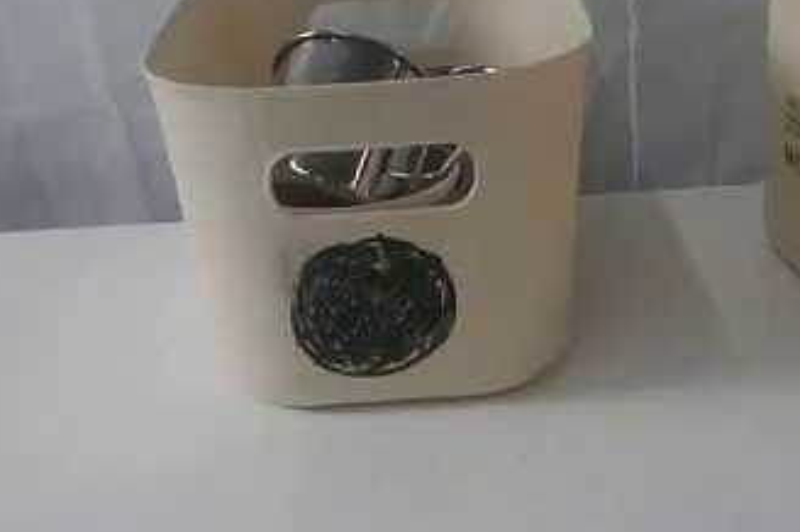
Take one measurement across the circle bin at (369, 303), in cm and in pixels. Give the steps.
Real size ≈ 15.4 cm
Edge pixels: (180, 189), (576, 161)
Size in the image = sqrt((576 - 180)^2 + (189 - 161)^2) = 397 px
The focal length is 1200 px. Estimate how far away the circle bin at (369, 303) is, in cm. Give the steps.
Distance = focal length * real size / size in the image = 1200 * 15.4 / 397 = 46.5 cm
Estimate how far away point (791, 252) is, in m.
0.597
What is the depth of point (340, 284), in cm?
47.6
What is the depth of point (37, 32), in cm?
71.8
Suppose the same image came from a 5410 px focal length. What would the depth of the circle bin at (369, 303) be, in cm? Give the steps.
Distance = focal length * real size / size in the image = 5410 * 15.4 / 397 = 209.9 cm
